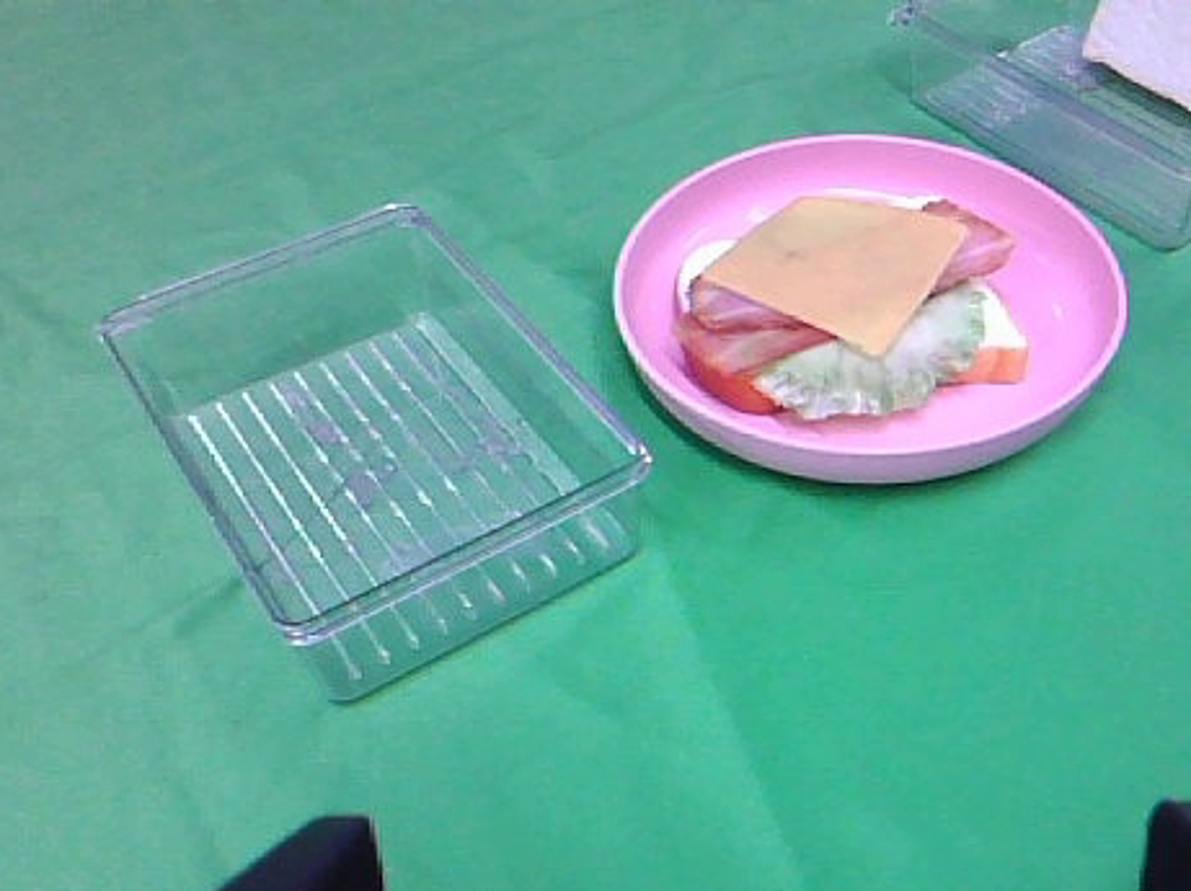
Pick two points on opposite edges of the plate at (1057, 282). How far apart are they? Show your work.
True span ≈ 20.7 cm
Edges: (616, 308), (1125, 308)
Span in the image = 1125 - 616 = 509 px
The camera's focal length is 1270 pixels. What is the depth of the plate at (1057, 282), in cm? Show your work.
Distance from the camera = focal length · true span / span in the image = 1270 · 20.7 / 509 = 51.6 cm
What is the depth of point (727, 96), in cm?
68.0
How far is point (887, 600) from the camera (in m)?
0.457
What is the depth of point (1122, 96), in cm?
67.5
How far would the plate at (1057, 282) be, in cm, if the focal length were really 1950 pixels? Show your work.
Distance from the camera = focal length · true span / span in the image = 1950 · 20.7 / 509 = 79.3 cm
